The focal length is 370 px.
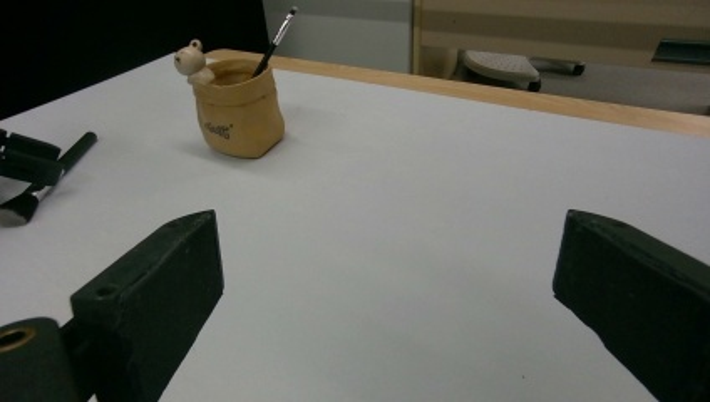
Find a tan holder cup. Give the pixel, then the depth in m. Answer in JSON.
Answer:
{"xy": [238, 108], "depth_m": 0.328}

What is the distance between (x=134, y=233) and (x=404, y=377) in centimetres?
23.5

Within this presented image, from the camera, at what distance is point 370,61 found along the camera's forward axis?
157.3 centimetres

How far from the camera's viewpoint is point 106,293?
0.197 ft

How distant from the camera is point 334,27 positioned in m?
1.542

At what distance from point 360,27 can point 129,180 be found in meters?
1.364

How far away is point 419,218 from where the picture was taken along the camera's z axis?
28.0 centimetres

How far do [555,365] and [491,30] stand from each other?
141.9 centimetres

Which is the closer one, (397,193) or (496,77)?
(397,193)

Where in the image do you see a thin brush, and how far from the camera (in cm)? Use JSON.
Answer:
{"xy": [278, 39], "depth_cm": 34.2}

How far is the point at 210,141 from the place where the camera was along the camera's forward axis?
364 mm

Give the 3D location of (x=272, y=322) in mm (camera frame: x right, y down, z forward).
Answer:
(-50, 74, 220)

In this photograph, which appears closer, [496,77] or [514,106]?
[514,106]

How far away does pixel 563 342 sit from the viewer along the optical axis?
19.7 centimetres

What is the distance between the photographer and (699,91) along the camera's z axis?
1.677 m

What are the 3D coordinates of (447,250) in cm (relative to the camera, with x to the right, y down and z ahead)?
(6.6, 3.5, 25.4)

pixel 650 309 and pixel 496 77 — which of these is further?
pixel 496 77

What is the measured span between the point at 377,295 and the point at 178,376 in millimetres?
121

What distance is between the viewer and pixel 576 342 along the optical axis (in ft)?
0.645
